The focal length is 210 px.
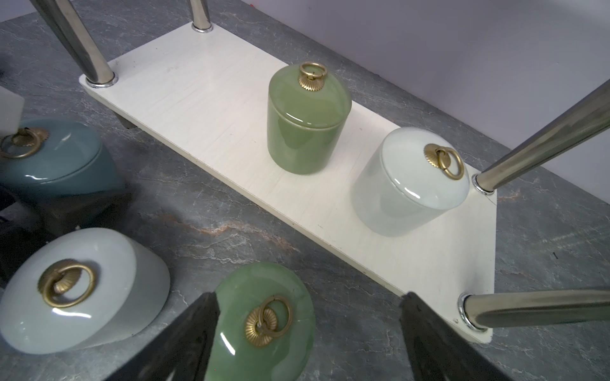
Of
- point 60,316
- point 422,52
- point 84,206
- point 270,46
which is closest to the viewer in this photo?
point 60,316

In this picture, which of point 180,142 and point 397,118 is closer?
point 180,142

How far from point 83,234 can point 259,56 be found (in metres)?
0.287

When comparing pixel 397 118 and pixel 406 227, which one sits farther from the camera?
pixel 397 118

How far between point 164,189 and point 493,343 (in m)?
0.438

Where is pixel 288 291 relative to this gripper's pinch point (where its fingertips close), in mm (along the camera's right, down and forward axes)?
(-14, 22, 62)

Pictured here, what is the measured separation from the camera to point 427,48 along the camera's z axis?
0.403 m

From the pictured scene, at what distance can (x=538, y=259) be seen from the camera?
1.061ft

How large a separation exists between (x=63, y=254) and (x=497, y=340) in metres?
0.433

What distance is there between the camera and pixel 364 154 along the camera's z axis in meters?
0.269

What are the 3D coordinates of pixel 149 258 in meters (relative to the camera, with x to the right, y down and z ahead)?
(-0.137, 0.060, 0.185)

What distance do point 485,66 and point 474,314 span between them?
39.6 cm

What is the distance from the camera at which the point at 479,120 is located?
435mm

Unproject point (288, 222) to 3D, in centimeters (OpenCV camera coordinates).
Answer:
(-1.8, 3.5, 21.6)

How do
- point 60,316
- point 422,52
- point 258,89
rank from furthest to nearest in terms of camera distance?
point 422,52 > point 258,89 > point 60,316

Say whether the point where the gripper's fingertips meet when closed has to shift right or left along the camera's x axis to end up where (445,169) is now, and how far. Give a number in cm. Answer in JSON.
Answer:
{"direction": "right", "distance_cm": 10.1}

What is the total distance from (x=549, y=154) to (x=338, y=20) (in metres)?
0.412

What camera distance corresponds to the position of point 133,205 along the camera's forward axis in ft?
0.830

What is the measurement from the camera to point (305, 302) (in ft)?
0.523

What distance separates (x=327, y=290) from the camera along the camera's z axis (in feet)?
0.814

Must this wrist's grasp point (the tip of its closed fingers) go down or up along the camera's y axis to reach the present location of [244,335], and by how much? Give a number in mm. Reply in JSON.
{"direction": "down", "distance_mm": 40}

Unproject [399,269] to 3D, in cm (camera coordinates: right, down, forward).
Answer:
(9.0, 7.7, 20.8)

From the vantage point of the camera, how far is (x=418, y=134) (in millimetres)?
173

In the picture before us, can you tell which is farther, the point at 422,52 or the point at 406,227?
the point at 422,52

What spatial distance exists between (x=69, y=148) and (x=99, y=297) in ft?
0.432

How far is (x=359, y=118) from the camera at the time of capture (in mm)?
299

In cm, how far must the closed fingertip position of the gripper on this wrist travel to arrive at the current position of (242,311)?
7.1
